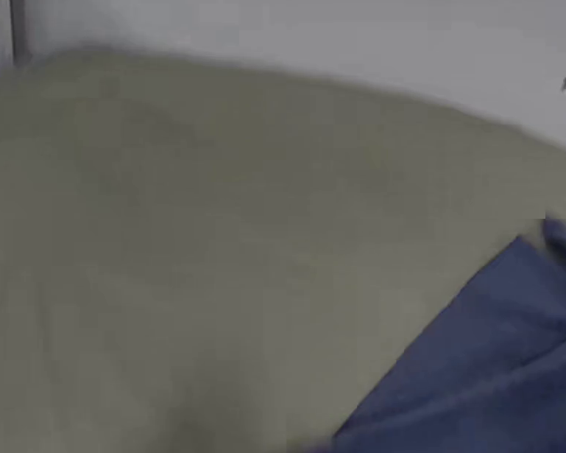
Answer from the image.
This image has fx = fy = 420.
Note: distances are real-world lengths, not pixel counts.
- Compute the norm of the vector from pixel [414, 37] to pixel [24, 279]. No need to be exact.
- The distance is about 107 centimeters.
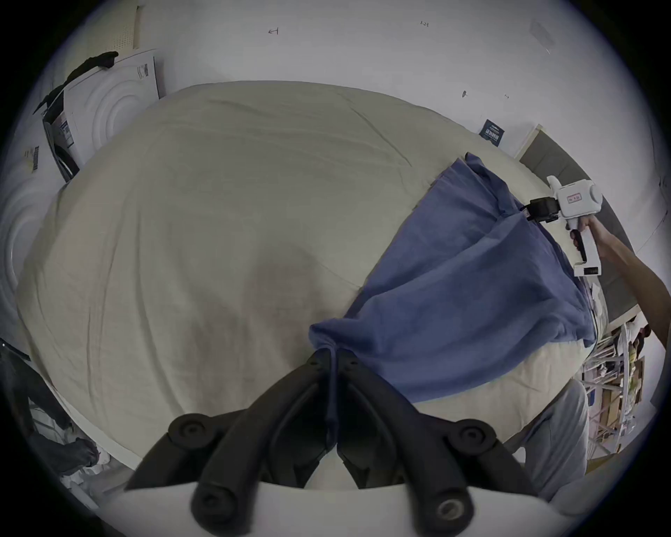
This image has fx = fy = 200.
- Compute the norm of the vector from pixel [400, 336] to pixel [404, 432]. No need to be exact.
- The distance is about 11 centimeters.
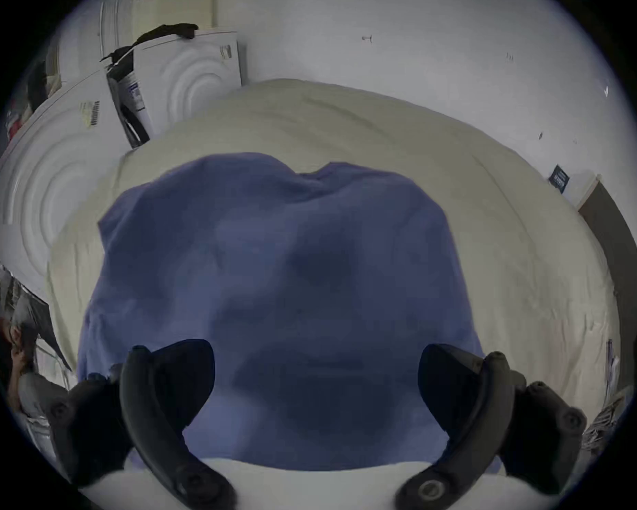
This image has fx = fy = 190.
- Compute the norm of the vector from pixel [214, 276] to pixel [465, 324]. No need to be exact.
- The distance is about 20 centimeters.
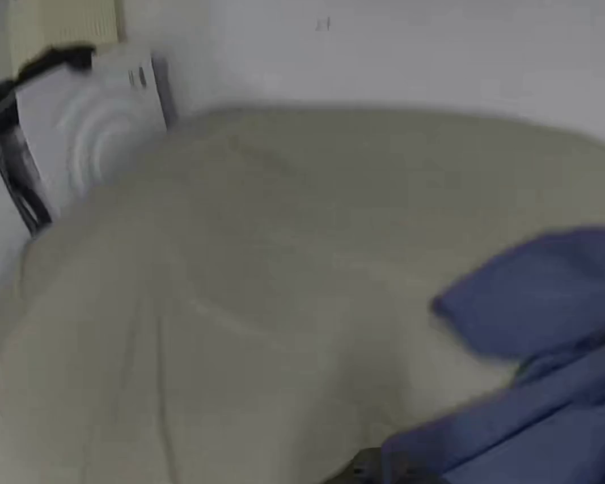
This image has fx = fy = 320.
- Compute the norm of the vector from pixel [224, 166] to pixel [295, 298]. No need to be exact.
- The distance is about 38 centimeters.
